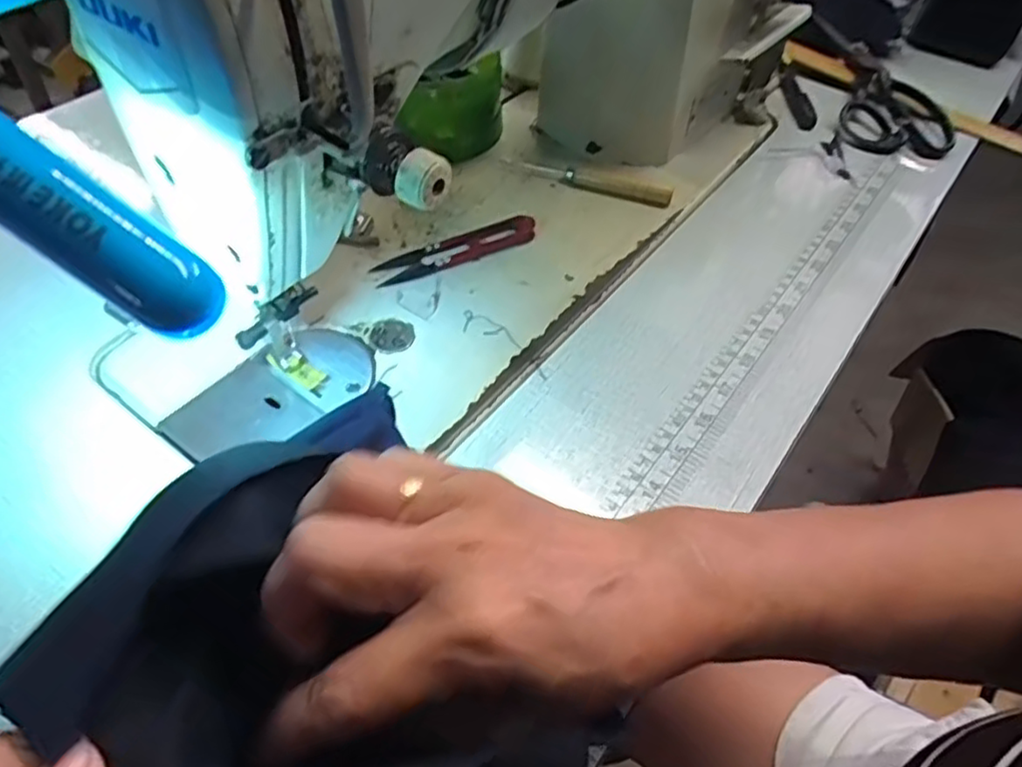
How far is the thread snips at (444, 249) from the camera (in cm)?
40.7
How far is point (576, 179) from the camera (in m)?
0.454
